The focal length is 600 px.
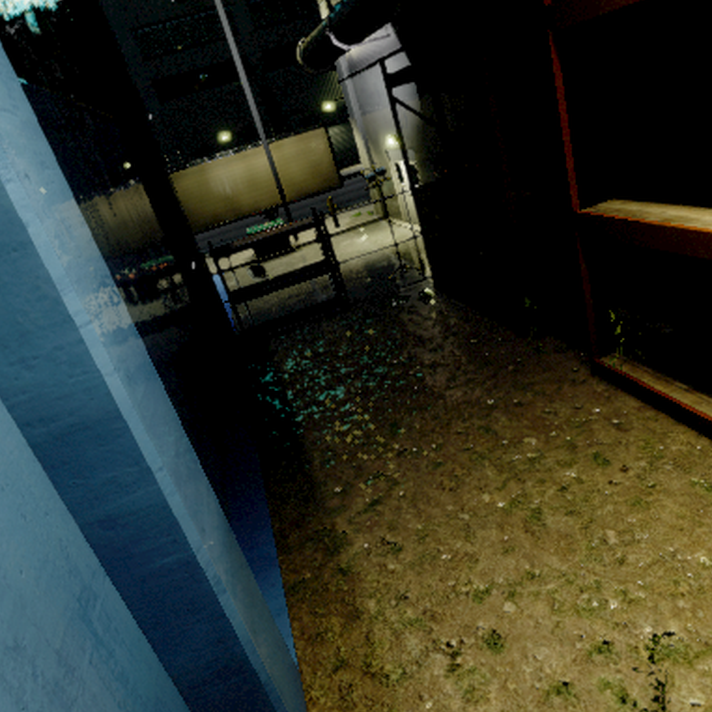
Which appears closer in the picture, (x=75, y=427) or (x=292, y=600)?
(x=75, y=427)

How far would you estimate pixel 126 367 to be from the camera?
126 inches

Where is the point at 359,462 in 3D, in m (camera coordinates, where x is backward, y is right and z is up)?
(-7.74, 0.07, -1.41)

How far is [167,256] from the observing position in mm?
11423

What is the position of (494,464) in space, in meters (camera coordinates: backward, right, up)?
(-6.84, 1.62, -1.28)

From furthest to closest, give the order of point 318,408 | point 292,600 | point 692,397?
point 318,408 > point 692,397 > point 292,600

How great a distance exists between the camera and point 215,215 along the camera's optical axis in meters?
26.7

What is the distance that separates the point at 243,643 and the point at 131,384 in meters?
1.72

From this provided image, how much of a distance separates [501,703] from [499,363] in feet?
18.6

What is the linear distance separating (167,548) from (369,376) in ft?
23.1

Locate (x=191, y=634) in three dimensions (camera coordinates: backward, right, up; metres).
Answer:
(-3.48, -0.95, -1.64)

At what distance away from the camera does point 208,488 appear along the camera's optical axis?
13.5 feet

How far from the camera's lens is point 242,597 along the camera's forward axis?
3.85 m

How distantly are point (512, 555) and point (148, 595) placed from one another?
11.2ft

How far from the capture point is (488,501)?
6.26 m

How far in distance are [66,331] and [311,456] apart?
567cm

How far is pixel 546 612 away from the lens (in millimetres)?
4771

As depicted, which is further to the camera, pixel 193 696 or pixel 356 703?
pixel 356 703

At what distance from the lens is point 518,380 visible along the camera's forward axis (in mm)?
8505

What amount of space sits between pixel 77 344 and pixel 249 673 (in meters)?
2.27

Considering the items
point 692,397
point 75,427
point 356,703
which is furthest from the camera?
point 692,397

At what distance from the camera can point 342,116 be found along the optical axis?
155 ft
